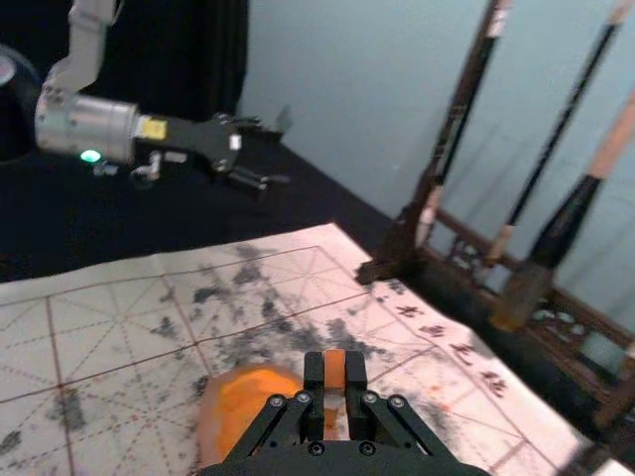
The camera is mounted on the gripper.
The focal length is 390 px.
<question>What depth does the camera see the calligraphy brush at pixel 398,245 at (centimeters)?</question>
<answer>About 44.0 cm.</answer>
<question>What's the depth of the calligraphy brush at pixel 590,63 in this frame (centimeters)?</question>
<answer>About 26.0 cm.</answer>
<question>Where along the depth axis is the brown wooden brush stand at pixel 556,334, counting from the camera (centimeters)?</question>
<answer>About 31.9 cm.</answer>
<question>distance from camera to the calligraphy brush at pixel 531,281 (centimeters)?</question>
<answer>About 30.0 cm.</answer>
